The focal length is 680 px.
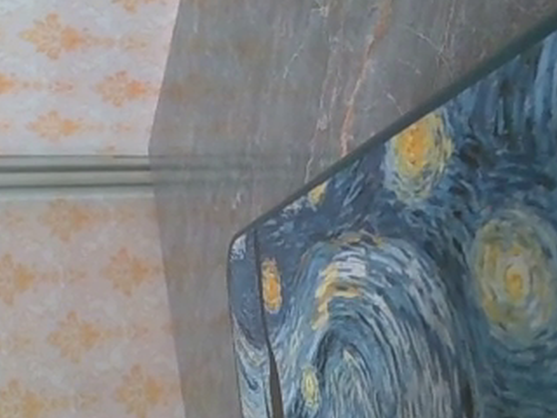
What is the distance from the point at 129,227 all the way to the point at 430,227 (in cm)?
75.2

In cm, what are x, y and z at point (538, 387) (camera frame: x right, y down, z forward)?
(3.0, 2.1, 7.6)

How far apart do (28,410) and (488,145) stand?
27.83 inches

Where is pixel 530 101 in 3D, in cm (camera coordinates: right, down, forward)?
(2.9, -1.2, 7.7)

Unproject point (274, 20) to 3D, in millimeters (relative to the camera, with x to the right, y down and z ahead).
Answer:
(-2, -99, 370)

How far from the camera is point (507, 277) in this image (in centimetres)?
8.0

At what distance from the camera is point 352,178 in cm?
11.8

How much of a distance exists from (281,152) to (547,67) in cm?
29.6

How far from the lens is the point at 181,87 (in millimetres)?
600

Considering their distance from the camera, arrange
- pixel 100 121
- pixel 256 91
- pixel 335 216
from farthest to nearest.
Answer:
pixel 100 121 > pixel 256 91 > pixel 335 216

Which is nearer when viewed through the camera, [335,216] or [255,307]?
[335,216]

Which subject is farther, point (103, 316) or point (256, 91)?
point (103, 316)

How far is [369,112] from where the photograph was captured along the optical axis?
26.9cm

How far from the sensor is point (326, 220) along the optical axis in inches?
4.97

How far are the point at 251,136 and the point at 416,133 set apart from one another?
0.319 meters

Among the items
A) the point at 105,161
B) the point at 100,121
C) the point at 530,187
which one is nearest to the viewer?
the point at 530,187

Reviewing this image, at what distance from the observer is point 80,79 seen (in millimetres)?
692

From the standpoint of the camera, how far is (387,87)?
0.256 m

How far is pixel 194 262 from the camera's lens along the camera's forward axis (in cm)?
59.0

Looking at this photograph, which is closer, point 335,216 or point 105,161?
point 335,216

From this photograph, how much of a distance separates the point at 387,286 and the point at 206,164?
17.06 inches

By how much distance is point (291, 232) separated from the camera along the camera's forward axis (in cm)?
14.0

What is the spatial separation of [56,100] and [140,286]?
0.728 feet
